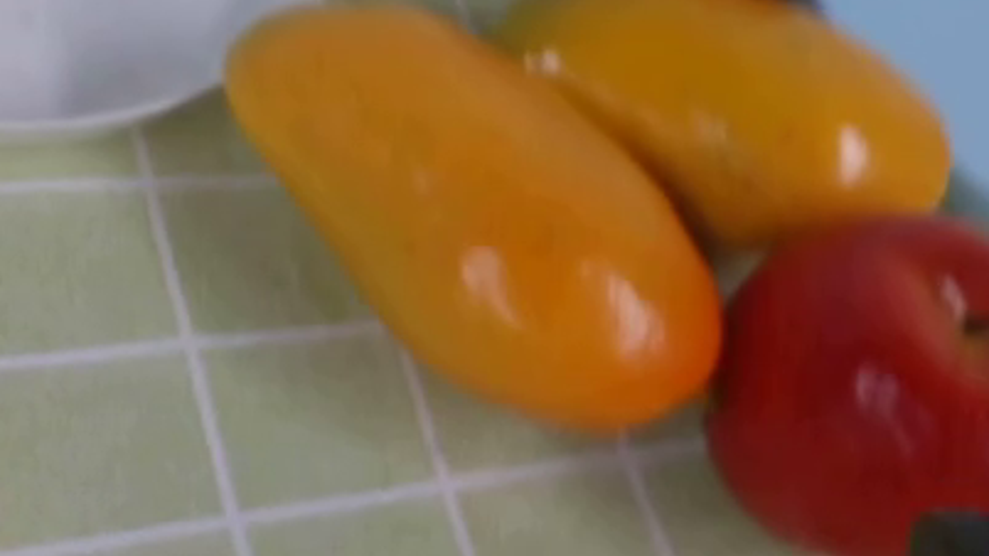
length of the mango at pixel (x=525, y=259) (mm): 112
